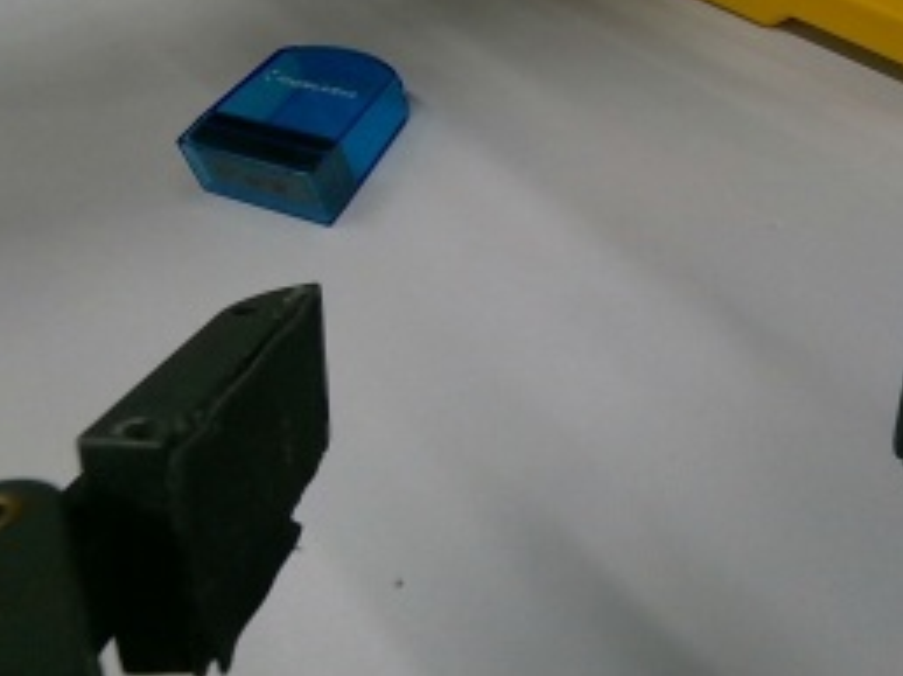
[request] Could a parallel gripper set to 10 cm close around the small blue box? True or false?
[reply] true
